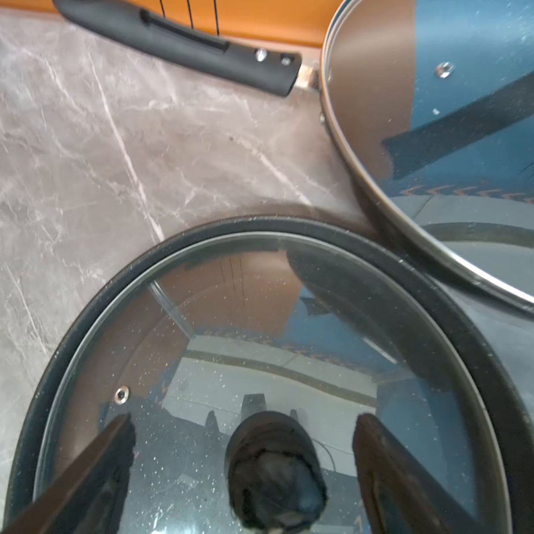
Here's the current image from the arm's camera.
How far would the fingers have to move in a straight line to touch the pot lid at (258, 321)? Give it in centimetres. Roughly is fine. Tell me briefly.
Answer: About 13 centimetres straight-line.
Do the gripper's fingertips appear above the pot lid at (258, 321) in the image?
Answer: No.
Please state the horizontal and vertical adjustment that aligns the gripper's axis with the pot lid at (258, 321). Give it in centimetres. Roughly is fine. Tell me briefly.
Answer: Shift 1 centimetre right and 5 centimetres down.
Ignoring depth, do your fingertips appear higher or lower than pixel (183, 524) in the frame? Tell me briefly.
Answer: In the frame, the fingertips appear higher than pixel (183, 524).
